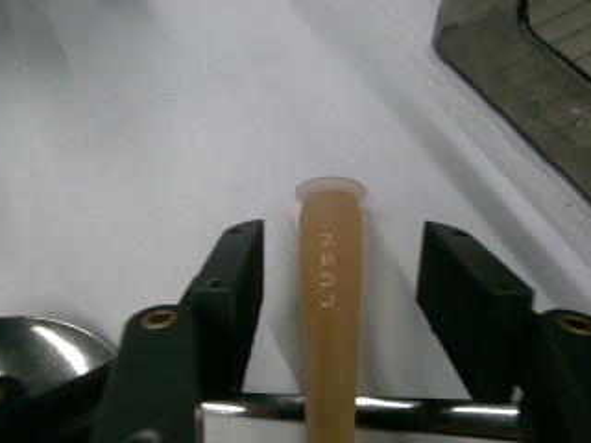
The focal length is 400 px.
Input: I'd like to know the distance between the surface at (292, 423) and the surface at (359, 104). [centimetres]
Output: approximately 10.7 centimetres
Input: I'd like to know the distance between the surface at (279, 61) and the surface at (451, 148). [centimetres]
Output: approximately 7.5 centimetres
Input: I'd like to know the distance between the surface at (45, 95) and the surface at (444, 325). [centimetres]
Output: approximately 17.4 centimetres
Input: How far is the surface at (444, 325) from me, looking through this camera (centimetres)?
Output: approximately 8.3 centimetres
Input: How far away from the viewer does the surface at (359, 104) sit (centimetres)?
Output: approximately 14.7 centimetres
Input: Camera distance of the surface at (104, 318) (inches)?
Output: approximately 4.8 inches
